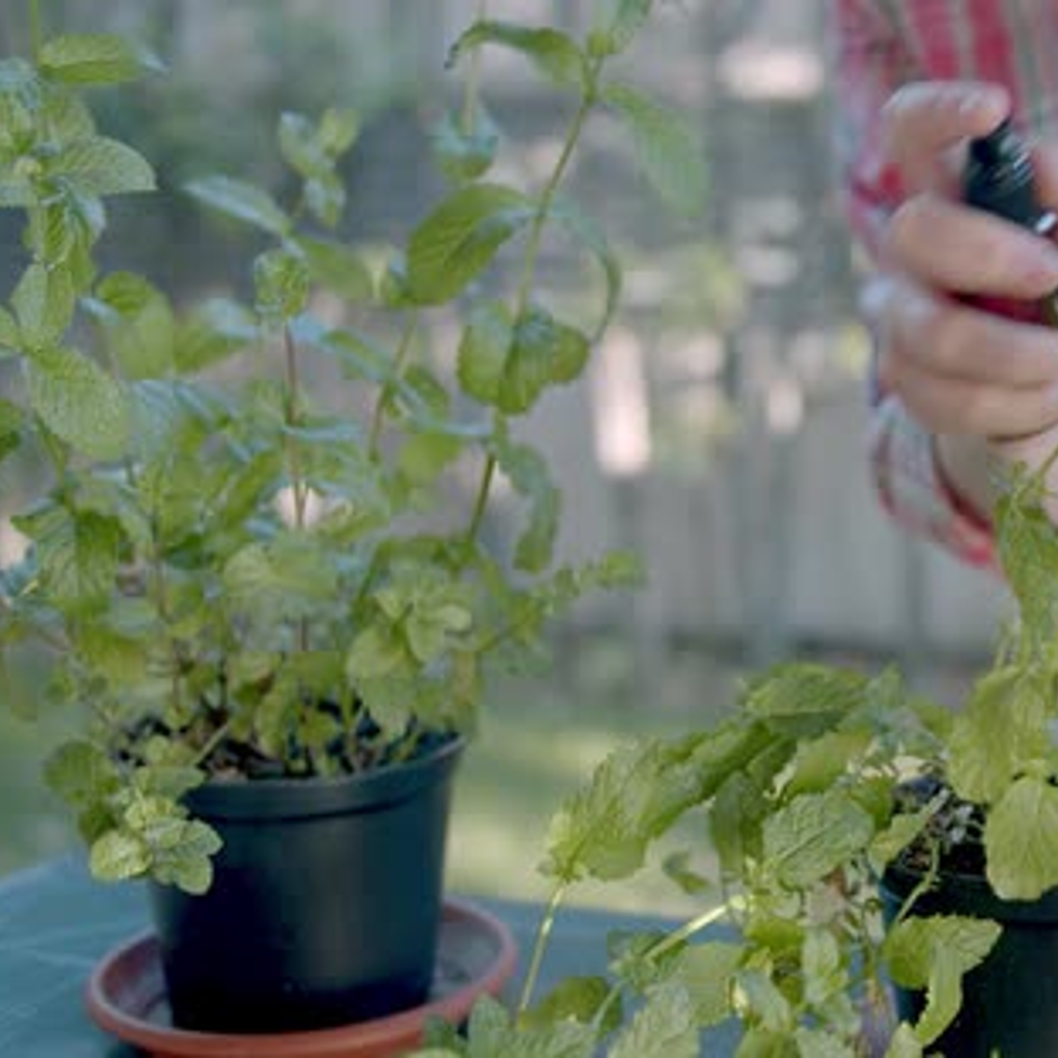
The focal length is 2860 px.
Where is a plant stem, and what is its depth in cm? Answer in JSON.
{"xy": [527, 279], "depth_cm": 114.0}
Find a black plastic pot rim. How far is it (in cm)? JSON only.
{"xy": [323, 791], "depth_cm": 112.7}
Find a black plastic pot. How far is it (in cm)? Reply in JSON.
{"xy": [313, 900], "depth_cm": 114.1}
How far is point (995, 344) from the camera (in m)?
1.254
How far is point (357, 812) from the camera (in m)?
1.141
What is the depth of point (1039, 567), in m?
0.934
